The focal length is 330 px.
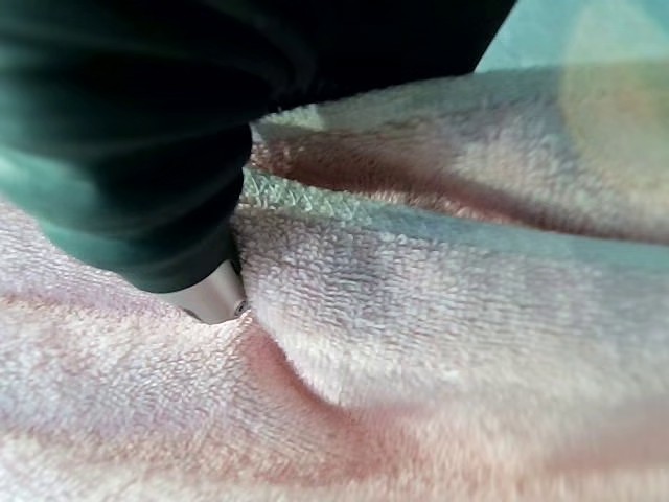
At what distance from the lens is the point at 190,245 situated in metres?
0.065

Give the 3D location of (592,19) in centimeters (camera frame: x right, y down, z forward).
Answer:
(9.2, -8.4, 10.9)

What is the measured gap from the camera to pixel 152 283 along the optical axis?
0.069m

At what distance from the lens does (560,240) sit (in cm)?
9.2

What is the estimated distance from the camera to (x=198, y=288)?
0.069 meters

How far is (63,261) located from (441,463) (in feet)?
0.395

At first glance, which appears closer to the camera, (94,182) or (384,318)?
(94,182)

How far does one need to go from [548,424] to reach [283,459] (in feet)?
0.244

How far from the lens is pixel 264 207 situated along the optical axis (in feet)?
0.250

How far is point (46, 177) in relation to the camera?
0.148 feet

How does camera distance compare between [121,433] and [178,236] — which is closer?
[178,236]

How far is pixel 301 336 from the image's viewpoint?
81mm

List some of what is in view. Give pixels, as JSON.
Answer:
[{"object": "towel", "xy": [439, 314]}]

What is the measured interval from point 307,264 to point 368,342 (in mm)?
24

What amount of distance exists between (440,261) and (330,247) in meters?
0.028

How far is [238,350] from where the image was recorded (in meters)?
0.088

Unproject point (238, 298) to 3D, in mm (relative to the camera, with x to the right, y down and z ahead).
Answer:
(-19, 8, 79)

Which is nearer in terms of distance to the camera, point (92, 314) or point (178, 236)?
point (178, 236)
